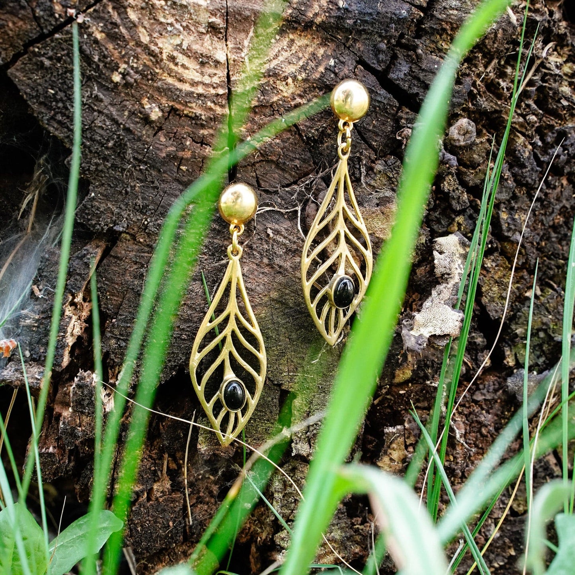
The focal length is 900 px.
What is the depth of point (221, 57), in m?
0.164
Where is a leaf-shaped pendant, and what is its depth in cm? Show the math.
Location: (229, 356)
Opposite edges: (226, 444), (231, 247)
Size in the image = sqrt((231 - 226)^2 + (444 - 247)^2) = 197 px
Real size ≈ 3.9 cm
Distance = focal length * real size / size in the image = 900 * 3.9 / 197 = 17.8 cm
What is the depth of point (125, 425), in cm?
17.0
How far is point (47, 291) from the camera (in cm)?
16.5
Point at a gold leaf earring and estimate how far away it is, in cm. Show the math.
Location: (338, 232)
Opposite edges: (329, 342), (352, 80)
Size in the image = sqrt((352 - 329)^2 + (342 - 80)^2) = 263 px
Real size ≈ 5.4 cm
Distance = focal length * real size / size in the image = 900 * 5.4 / 263 = 18.5 cm
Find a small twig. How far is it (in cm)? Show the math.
Location: (186, 469)
Opposite edges: (189, 523), (193, 410)
Size in the image = sqrt((193 - 189)^2 + (523 - 410)^2) = 113 px
Real size ≈ 2.2 cm
Distance = focal length * real size / size in the image = 900 * 2.2 / 113 = 17.5 cm
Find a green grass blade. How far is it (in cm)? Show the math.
Location: (478, 266)
Opposite edges: (434, 515), (527, 4)
Size in the image = sqrt((527 - 434)^2 + (515 - 4)^2) = 519 px
Real size ≈ 9.2 cm
Distance = focal length * real size / size in the image = 900 * 9.2 / 519 = 16.0 cm
